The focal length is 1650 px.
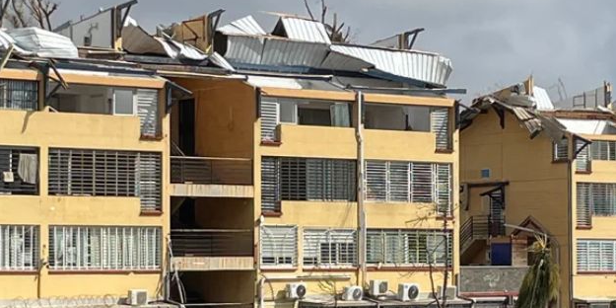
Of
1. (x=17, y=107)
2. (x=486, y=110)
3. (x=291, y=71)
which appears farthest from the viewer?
(x=486, y=110)

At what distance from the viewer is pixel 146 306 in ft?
130

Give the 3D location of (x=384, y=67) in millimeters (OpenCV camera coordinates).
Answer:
(2171, -2435, 46681)

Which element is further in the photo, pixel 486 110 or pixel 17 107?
pixel 486 110

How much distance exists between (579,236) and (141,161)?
16.3 metres

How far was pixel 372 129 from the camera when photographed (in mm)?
44506

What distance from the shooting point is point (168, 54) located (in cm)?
4356

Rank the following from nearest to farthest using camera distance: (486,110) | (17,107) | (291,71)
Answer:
(17,107)
(291,71)
(486,110)

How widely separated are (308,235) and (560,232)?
10909 millimetres

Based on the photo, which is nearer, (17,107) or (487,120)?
(17,107)

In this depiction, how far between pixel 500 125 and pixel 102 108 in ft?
57.7

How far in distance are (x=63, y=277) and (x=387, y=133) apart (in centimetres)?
1020

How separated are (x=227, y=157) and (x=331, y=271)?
13.6 feet

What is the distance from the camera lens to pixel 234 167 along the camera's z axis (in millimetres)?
42385

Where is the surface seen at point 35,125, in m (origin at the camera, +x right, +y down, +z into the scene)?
(-6.34, -0.66, 38.71)

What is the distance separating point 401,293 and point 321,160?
4212 mm

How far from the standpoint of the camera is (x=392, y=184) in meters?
44.7

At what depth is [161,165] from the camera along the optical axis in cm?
4073

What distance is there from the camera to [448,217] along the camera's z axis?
150ft

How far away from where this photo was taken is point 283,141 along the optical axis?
42.8 m

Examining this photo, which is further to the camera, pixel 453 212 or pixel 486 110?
pixel 486 110

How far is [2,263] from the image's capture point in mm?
38231

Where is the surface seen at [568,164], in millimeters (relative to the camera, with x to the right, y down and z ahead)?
(7990, 318, 50681)
